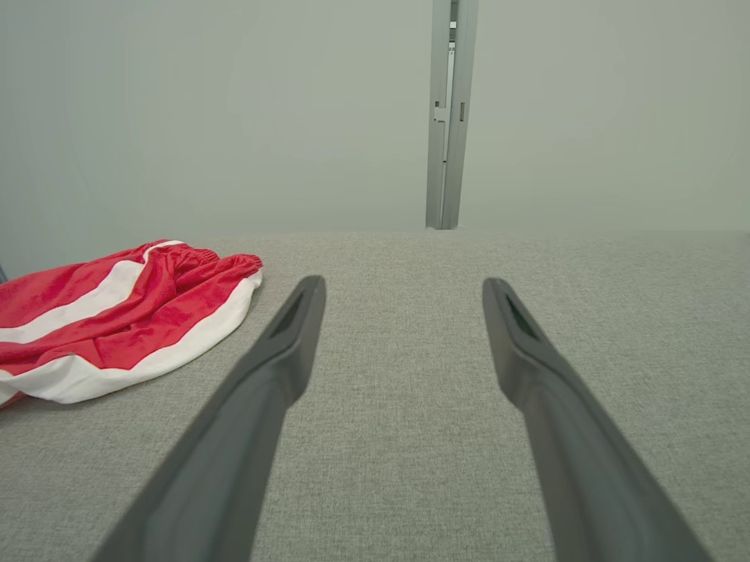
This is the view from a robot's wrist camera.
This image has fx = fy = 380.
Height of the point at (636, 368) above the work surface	0.0 inches
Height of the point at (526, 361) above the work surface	6.2 inches
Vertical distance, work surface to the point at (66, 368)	0.9 inches
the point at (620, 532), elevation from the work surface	6.2 inches
